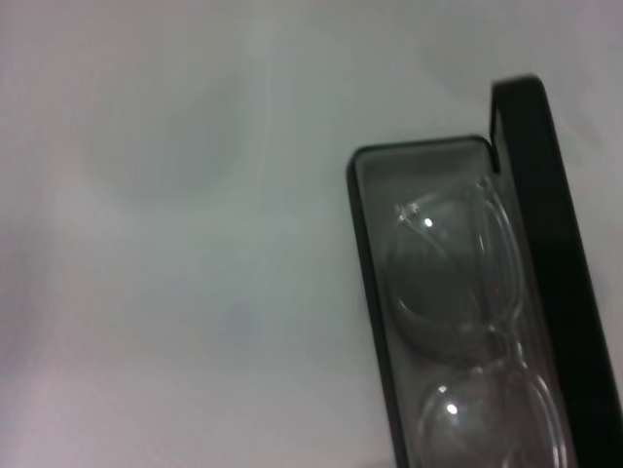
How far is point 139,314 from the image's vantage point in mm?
239

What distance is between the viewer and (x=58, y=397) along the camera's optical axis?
0.743 ft

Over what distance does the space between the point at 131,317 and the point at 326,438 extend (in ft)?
0.303

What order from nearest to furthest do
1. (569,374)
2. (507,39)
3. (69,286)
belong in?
(569,374) → (69,286) → (507,39)

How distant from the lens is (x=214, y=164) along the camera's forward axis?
0.260 m

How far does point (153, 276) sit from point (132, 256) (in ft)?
0.039

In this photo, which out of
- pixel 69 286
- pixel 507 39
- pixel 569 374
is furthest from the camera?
pixel 507 39

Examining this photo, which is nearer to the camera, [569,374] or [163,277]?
[569,374]

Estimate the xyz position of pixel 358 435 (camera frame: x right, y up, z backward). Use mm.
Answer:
(17, -81, -242)

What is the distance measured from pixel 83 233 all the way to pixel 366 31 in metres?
0.163

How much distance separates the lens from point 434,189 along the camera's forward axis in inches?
10.44

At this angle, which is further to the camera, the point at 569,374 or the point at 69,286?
the point at 69,286

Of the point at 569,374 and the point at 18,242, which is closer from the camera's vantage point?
the point at 569,374

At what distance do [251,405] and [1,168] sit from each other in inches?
5.56

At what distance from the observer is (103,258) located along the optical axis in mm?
242

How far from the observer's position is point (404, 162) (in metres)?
0.269

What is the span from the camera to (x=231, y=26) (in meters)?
0.279

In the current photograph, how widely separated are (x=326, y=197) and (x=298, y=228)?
0.020 meters

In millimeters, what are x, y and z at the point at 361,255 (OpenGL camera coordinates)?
(19, -8, -258)

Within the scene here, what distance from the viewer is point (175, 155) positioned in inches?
10.17

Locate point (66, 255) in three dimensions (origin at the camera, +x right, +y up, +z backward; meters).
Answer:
(-0.102, -0.008, -0.240)

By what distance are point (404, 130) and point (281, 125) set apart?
58 mm

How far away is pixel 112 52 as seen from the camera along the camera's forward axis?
0.871 feet
